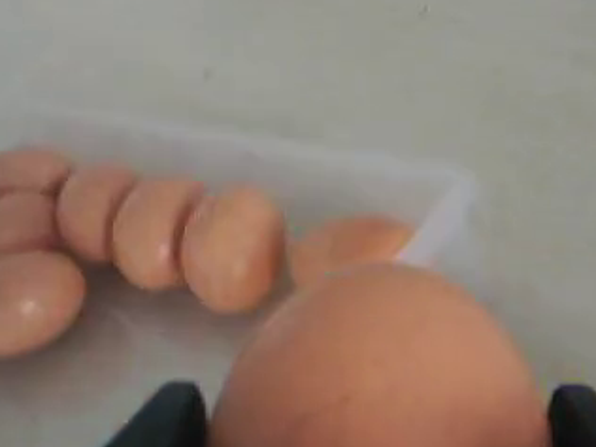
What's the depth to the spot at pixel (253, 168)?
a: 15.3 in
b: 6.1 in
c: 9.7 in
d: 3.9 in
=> a: 15.3 in
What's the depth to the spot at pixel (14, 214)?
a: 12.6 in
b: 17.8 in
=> b: 17.8 in
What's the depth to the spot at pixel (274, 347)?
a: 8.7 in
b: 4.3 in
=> b: 4.3 in
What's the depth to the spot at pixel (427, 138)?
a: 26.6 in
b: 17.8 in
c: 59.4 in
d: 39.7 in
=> b: 17.8 in
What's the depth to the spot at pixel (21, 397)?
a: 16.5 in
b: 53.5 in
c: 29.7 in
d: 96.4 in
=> a: 16.5 in
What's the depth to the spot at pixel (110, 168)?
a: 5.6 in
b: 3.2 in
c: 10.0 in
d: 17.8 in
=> d: 17.8 in
